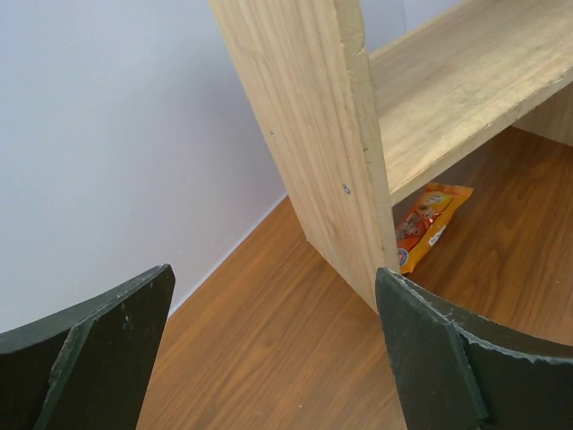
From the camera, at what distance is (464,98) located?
0.30 meters

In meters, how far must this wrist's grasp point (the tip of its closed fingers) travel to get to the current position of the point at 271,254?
0.39

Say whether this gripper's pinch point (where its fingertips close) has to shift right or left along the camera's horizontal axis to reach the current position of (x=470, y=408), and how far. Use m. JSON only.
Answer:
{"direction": "right", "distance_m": 0.045}

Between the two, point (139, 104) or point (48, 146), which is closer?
point (48, 146)

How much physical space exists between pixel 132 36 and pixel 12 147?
6.55 inches

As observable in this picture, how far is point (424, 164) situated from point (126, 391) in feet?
0.77

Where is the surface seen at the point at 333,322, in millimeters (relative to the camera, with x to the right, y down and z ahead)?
(51, 128, 429)

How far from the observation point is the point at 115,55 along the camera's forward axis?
367 mm

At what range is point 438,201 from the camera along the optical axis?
1.537 feet

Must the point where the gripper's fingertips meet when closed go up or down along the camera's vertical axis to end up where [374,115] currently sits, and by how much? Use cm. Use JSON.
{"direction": "up", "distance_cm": 8.5}

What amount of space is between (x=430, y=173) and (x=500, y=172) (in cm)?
32.3

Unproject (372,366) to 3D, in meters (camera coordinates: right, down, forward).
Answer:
(0.087, 0.163, 0.379)

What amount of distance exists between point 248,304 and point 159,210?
0.570 feet

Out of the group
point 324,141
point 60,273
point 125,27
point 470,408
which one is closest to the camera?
point 470,408

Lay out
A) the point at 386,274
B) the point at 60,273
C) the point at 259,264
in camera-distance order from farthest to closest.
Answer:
1. the point at 259,264
2. the point at 60,273
3. the point at 386,274

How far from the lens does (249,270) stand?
52.5cm

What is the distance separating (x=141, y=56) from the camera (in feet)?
1.27

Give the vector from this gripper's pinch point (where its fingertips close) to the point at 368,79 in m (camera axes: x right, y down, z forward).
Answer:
(0.050, -0.100, 0.042)

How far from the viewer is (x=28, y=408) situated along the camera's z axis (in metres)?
0.07

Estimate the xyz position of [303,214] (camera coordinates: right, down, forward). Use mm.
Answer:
(14, -4, 457)

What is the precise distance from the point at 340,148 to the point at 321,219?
6.23 inches

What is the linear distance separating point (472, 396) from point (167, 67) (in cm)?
44.2

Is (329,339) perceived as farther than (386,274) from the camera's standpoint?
Yes

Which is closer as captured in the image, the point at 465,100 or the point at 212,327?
the point at 465,100

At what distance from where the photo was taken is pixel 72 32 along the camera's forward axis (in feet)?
1.09

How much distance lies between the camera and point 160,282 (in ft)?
0.44

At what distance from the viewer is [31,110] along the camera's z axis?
330 mm
